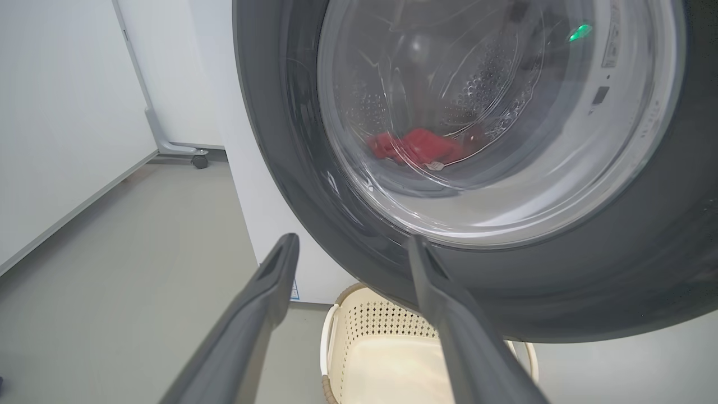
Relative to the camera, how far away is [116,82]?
773mm

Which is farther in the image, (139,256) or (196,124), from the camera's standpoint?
(196,124)

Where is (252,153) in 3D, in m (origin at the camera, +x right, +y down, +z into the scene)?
(-0.134, -0.075, 0.338)

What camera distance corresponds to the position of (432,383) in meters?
0.421

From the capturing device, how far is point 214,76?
281 mm

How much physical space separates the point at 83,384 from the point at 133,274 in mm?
176

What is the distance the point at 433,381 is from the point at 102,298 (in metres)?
0.546

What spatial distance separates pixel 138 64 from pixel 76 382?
91.1 centimetres

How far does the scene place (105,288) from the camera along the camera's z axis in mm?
436

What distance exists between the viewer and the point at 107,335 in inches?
15.25

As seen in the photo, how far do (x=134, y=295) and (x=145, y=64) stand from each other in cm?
78.0

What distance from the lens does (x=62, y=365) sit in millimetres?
347

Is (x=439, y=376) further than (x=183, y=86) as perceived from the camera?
No

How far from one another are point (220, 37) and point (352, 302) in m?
0.386

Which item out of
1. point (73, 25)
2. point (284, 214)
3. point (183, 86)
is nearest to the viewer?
point (284, 214)

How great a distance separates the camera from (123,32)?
768 mm

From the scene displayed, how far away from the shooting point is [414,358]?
0.446 meters

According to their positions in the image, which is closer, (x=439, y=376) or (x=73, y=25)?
(x=439, y=376)

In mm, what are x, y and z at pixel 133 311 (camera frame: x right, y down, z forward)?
(-361, 154, 420)

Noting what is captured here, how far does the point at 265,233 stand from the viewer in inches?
16.93

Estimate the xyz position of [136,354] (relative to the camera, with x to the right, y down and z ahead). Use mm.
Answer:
(-323, 202, 379)

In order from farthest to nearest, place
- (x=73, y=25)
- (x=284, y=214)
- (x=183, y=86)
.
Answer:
(x=183, y=86) → (x=73, y=25) → (x=284, y=214)

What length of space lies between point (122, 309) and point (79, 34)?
74.1 cm
